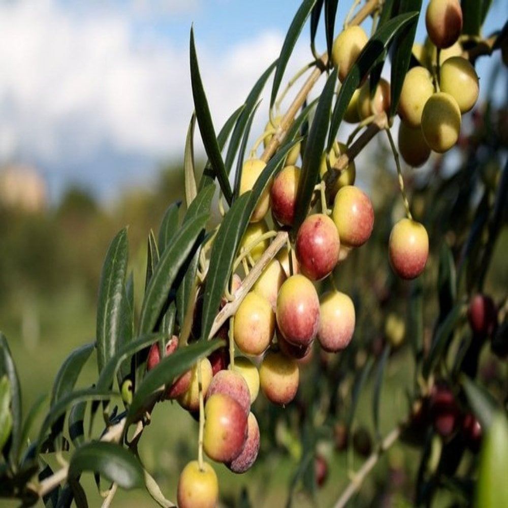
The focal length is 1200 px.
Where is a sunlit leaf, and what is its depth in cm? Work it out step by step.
Pixel: (207, 125)
Edges: (191, 28), (229, 203)
Span in the image = sqrt((229 - 191)^2 + (203 - 28)^2) = 179 px
True span: about 6.0 cm
Depth = focal length * true span / span in the image = 1200 * 6.0 / 179 = 40.2 cm
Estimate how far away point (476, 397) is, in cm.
35.2
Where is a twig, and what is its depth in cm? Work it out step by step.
Pixel: (249, 282)
Edges: (208, 337), (285, 231)
Span in the image = sqrt((285 - 208)^2 + (337 - 231)^2) = 131 px
True span: about 4.4 cm
Depth = focal length * true span / span in the image = 1200 * 4.4 / 131 = 40.3 cm
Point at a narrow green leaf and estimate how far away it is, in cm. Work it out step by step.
Pixel: (232, 240)
Edges: (200, 334), (293, 140)
Span in the image = sqrt((293 - 200)^2 + (334 - 140)^2) = 215 px
True span: about 6.9 cm
Depth = focal length * true span / span in the image = 1200 * 6.9 / 215 = 38.5 cm
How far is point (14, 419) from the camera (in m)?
0.36
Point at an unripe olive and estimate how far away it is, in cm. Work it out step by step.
Pixel: (249, 183)
Edges: (249, 159), (261, 219)
Span in the image = sqrt((261 - 249)^2 + (219 - 159)^2) = 61 px
True span: about 2.2 cm
Depth = focal length * true span / span in the image = 1200 * 2.2 / 61 = 43.3 cm
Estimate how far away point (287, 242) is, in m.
0.42
